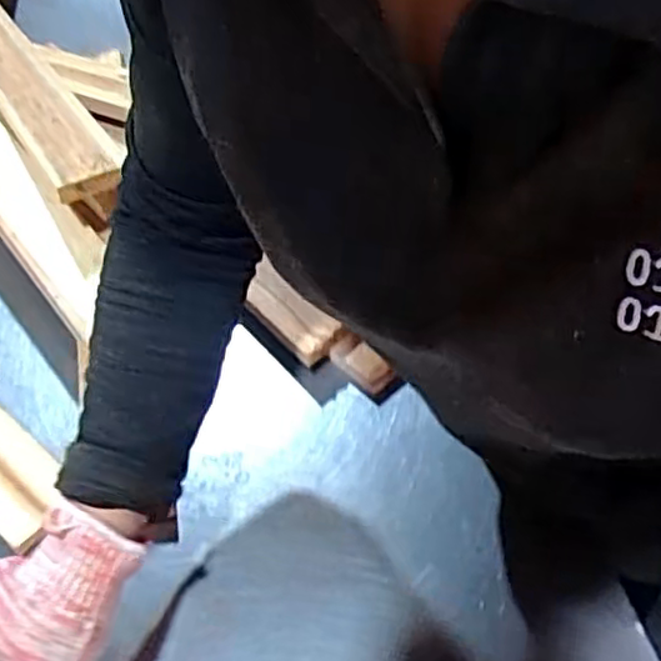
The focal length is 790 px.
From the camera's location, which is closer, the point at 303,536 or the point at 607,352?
the point at 607,352

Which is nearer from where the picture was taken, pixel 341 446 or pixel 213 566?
pixel 213 566

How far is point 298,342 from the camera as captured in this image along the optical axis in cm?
58.3

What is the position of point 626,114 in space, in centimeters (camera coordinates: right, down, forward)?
(6.9, -5.0, 19.3)

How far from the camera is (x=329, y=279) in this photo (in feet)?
0.903

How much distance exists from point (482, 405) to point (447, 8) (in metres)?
0.126

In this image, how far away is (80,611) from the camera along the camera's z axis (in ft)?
1.258

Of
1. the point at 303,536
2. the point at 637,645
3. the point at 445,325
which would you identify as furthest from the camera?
the point at 303,536

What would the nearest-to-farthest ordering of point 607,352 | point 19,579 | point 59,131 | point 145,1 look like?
point 607,352, point 145,1, point 19,579, point 59,131

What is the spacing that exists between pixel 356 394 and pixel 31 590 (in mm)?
276

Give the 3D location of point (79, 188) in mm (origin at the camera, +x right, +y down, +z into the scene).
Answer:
(-185, -104, 580)

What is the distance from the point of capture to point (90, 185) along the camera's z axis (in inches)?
22.97

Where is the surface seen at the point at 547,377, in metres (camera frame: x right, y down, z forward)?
(0.061, 0.014, 0.224)

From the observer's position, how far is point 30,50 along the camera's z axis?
75.0 centimetres

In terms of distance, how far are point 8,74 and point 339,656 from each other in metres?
0.584

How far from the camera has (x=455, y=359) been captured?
24.8 cm

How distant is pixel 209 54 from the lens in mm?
276

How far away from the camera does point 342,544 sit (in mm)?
508

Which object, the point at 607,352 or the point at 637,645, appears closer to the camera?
the point at 607,352

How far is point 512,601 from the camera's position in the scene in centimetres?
48.4

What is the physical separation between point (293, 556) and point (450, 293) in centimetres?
31.1

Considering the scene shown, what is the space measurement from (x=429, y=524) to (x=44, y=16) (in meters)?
0.889

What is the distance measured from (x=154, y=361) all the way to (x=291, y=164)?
0.188 m
